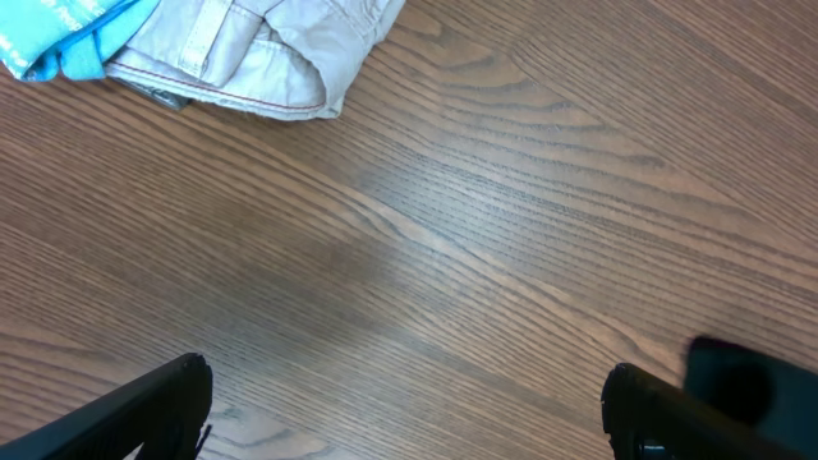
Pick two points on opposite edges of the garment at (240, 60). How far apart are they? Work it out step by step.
Real size ≈ 12.7 cm
Edge pixels: (114, 60), (363, 60)
Size in pixels = 363 - 114 = 249 px
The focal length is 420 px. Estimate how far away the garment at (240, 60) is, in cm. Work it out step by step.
Distance from the camera = focal length * real size / size in pixels = 420 * 12.7 / 249 = 21.4 cm
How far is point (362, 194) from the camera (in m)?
0.273
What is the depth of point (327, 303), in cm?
27.4
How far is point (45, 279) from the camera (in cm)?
24.9
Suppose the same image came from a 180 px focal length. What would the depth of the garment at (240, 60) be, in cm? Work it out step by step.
Distance from the camera = focal length * real size / size in pixels = 180 * 12.7 / 249 = 9.2 cm
